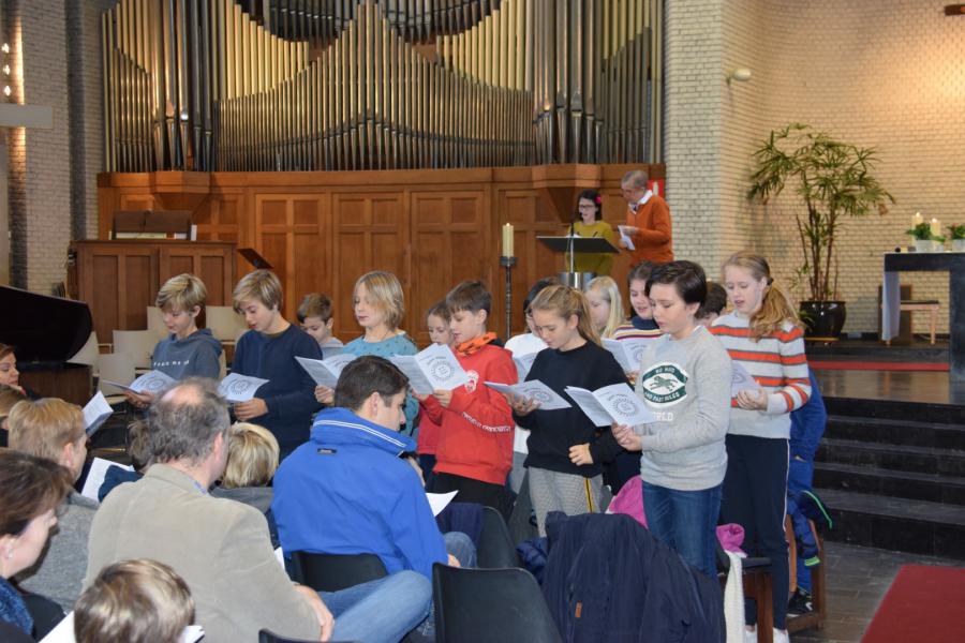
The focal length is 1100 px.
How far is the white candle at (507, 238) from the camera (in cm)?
929.7
